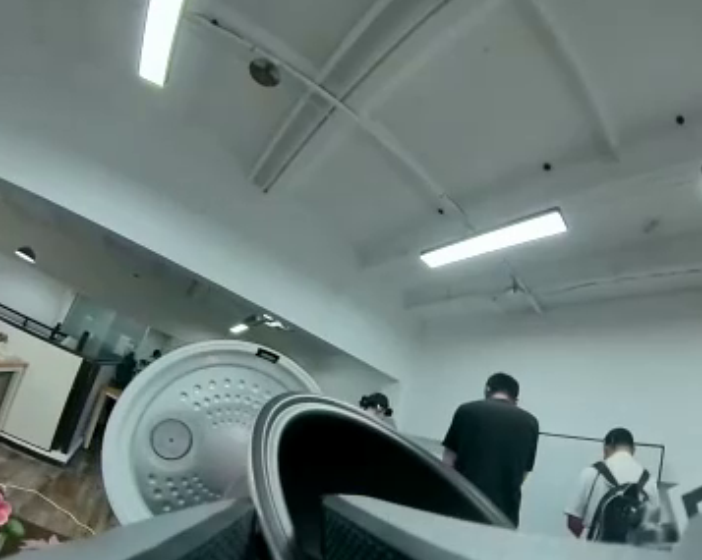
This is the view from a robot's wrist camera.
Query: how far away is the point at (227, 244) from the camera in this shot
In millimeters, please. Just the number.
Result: 2857
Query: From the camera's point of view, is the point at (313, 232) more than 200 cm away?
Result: Yes
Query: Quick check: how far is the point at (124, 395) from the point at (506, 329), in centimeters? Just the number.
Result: 363.9
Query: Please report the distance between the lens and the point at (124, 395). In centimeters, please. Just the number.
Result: 21.9
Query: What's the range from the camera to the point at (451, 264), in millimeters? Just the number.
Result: 3414
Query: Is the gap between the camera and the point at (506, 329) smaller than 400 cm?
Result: Yes
